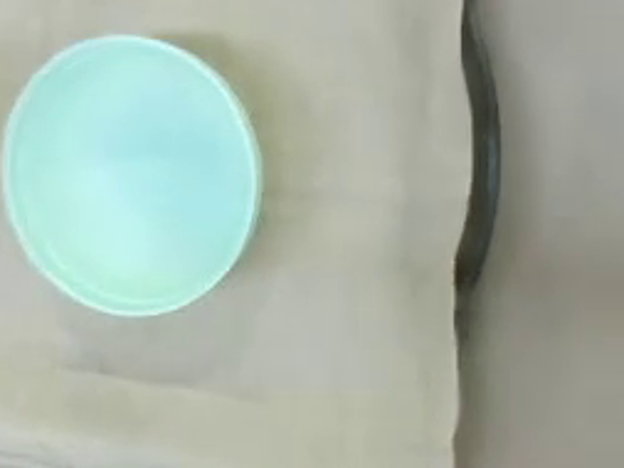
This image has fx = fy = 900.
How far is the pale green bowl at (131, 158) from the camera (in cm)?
37.2
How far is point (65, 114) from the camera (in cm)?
37.9
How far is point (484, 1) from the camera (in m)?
0.341
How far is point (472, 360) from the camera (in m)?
0.378
